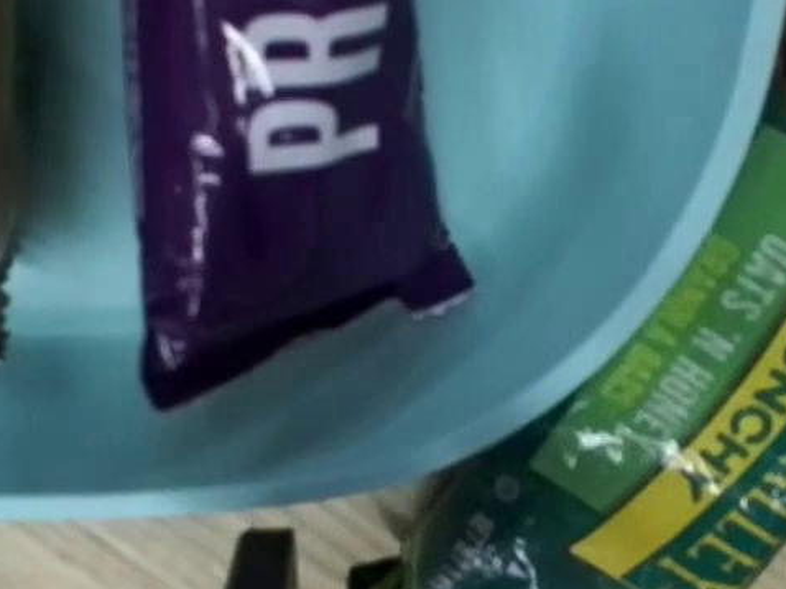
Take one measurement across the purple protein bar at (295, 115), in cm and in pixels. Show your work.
Physical size ≈ 3.3 cm
Opposite edges: (133, 130), (419, 104)
Apparent size = sqrt((419 - 133)^2 + (130 - 104)^2) = 287 px
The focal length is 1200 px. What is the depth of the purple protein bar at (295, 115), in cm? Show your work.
Depth = focal length * physical size / apparent size = 1200 * 3.3 / 287 = 13.8 cm
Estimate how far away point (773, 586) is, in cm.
18.8
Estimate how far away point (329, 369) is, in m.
0.16
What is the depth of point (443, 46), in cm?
15.9
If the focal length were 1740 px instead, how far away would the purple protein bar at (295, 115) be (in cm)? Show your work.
Depth = focal length * physical size / apparent size = 1740 * 3.3 / 287 = 20.0 cm
